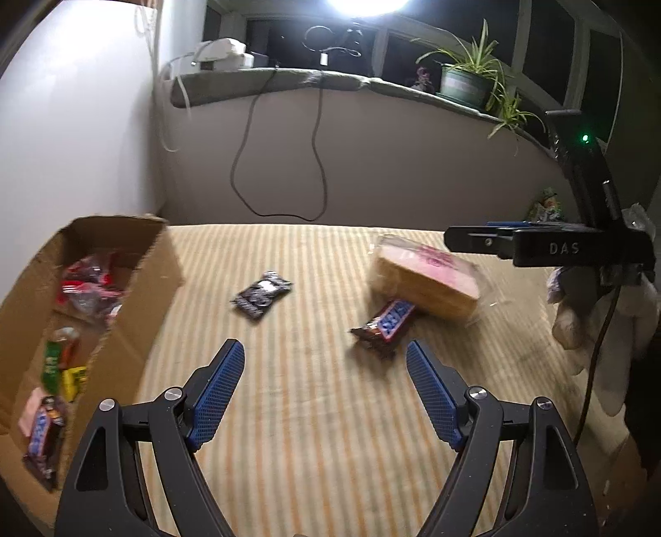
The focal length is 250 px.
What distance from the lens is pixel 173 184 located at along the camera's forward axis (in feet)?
1.69

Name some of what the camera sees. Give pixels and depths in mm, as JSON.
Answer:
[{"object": "wrapped bread pack", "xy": [426, 281], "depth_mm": 197}]

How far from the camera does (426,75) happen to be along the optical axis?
89.3cm

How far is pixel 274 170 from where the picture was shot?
53.2cm

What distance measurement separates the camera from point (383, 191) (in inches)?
24.28

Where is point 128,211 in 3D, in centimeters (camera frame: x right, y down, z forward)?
(-39.3, -12.7, 38.5)

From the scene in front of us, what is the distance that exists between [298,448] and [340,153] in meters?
0.56

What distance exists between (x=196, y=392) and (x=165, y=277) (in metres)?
0.14

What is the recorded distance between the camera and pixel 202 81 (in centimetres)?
37.1

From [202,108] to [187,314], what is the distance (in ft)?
1.53

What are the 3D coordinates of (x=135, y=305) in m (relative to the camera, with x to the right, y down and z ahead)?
(-0.126, 0.021, 0.134)

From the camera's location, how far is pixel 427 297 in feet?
0.66

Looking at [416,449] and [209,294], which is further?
[209,294]

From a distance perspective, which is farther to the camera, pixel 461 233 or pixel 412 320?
pixel 412 320

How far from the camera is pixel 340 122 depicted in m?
0.48

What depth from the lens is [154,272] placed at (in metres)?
0.16

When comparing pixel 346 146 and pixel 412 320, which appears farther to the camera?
pixel 346 146

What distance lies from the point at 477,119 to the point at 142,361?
2.568 ft
